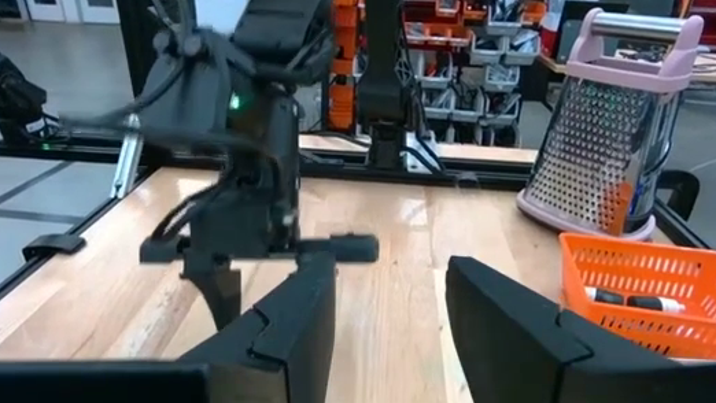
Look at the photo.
[request] Is distance camera to pixel (472,322) smaller than 200 millimeters? (yes/no)
[reply] Yes
[request] Tell me: pixel (323,174) or pixel (587,281), which is nearer the camera?
[reply] pixel (587,281)
[request] Depth-wise, pixel (81,176) or pixel (495,383): which comes first?
[reply] pixel (495,383)
[request] How far does the camera sit from pixel (501,137)? [millimetres]
[reply] 2374
[request] Depth reading at pixel (567,225)? [millimetres]
[reply] 549
[request] Determine the distance from pixel (323,174) to pixel (587,281). [millimetres]
[reply] 393
[request] Any idea how far pixel (472,322) is from pixel (81,176)? [millimetres]
[reply] 3163
